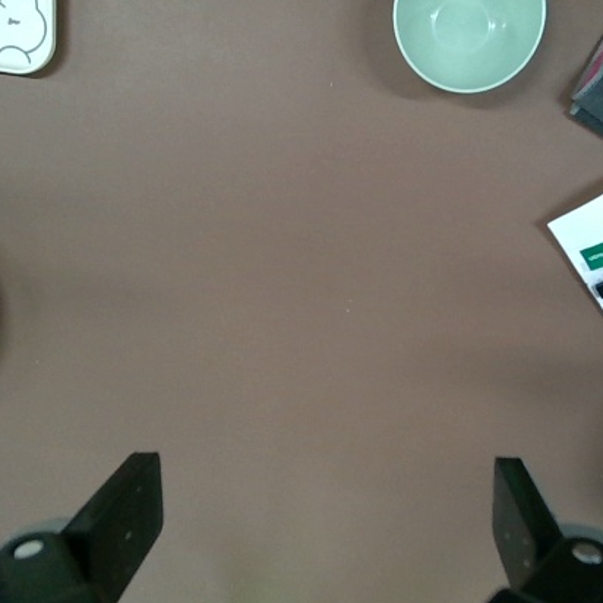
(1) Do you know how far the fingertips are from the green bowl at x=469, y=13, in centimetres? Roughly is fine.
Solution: 43
